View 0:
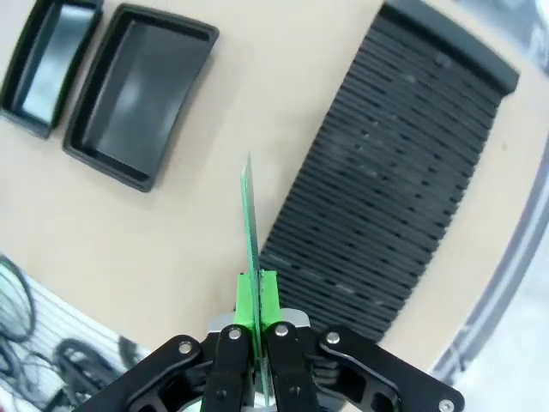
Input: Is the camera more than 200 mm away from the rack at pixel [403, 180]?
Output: yes
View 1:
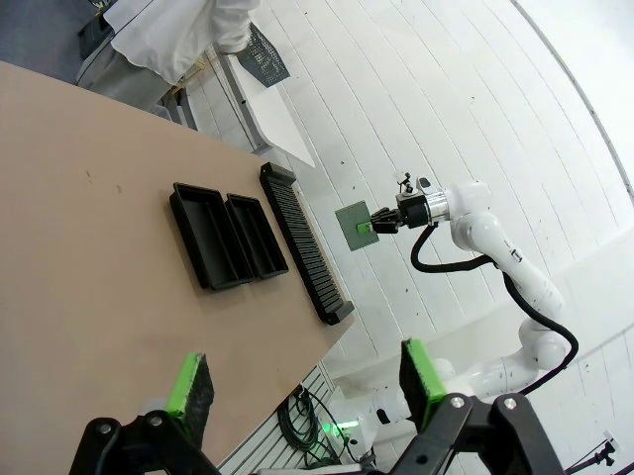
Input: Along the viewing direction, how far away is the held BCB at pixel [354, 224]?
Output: approx. 877 mm
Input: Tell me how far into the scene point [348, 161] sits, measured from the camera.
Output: approx. 2172 mm
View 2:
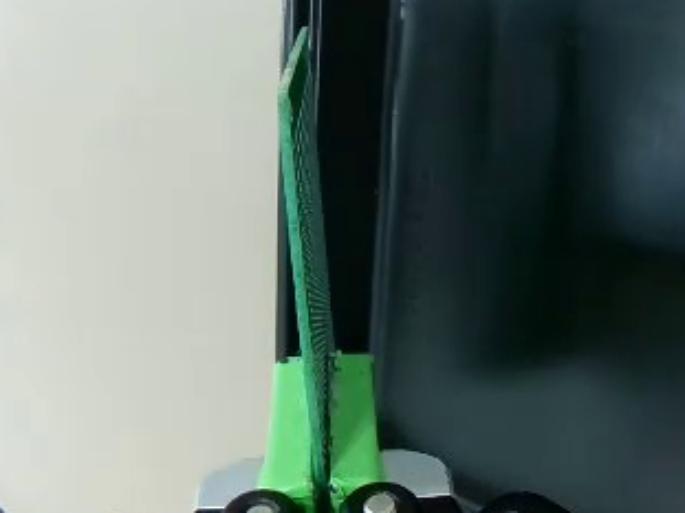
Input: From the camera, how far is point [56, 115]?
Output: approx. 325 mm
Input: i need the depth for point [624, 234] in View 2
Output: approx. 175 mm
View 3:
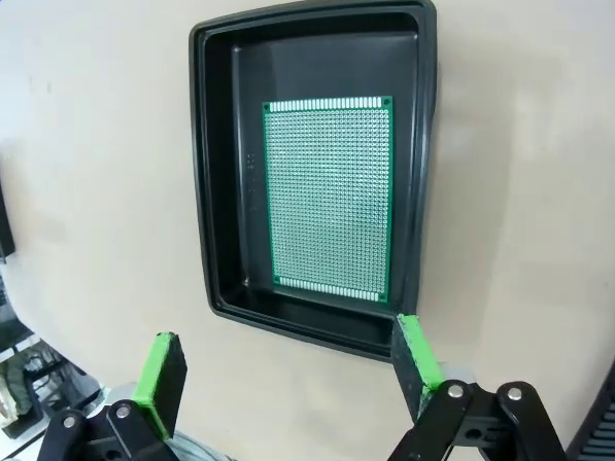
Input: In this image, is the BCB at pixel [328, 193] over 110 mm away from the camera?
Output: yes
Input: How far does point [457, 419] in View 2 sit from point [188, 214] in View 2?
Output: approx. 121 mm
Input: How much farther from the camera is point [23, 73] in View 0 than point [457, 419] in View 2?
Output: 89 mm
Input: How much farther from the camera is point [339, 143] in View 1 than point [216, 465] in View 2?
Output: 1874 mm
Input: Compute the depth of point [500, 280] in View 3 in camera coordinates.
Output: approx. 188 mm
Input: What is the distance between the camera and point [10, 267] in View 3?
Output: approx. 515 mm
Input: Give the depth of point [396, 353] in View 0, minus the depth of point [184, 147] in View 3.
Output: 110 mm
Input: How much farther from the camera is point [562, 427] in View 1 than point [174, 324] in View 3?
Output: 1304 mm
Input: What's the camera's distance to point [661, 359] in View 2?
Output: approx. 176 mm
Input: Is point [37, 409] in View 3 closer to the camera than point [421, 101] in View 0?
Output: no
